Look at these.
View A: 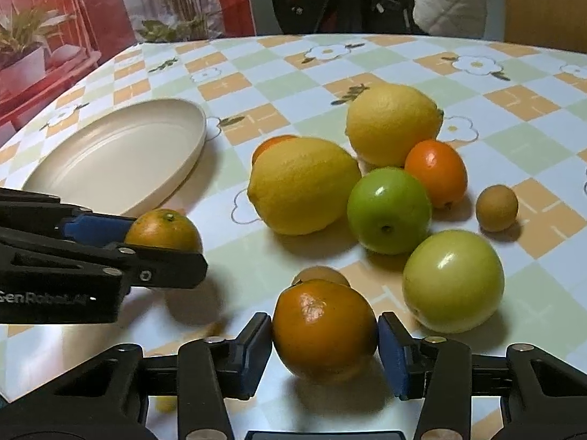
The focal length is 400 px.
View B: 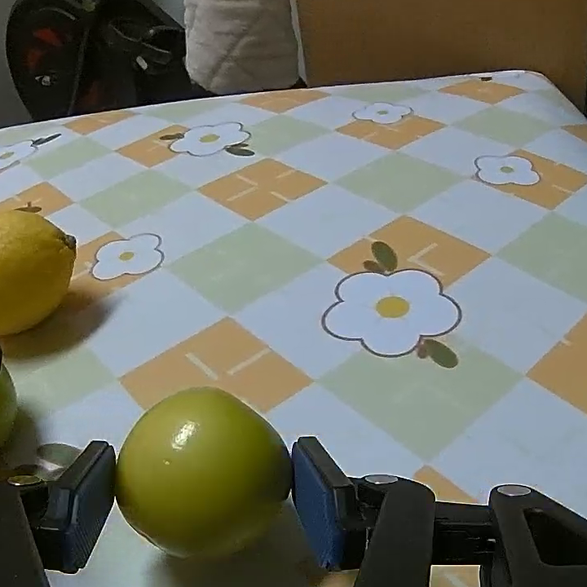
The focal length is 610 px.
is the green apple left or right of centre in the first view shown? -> Right.
